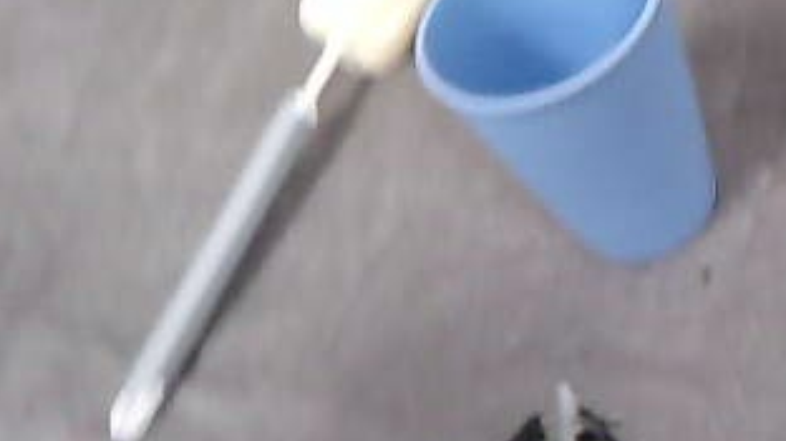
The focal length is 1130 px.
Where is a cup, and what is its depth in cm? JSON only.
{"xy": [547, 41], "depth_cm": 39.7}
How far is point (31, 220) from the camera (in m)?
0.559
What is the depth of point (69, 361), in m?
0.490
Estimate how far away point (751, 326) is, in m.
0.379
